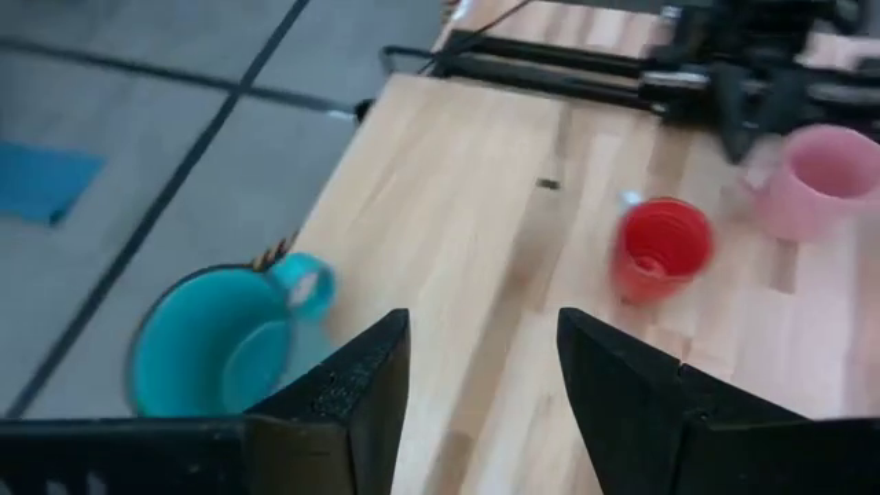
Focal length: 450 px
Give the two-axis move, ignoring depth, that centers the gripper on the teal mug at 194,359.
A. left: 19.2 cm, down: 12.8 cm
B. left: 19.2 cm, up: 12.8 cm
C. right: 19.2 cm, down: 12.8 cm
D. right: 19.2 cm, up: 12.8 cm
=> A
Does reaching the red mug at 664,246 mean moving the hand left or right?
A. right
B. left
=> A
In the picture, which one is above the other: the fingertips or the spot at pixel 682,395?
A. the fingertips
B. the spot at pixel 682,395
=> A
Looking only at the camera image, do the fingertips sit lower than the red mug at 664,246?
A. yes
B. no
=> A
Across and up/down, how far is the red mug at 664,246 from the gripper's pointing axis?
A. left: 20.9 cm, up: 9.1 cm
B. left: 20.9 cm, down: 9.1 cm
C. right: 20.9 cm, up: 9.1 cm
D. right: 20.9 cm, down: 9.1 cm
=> D
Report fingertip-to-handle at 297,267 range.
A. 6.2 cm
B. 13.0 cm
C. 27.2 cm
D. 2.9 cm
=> C
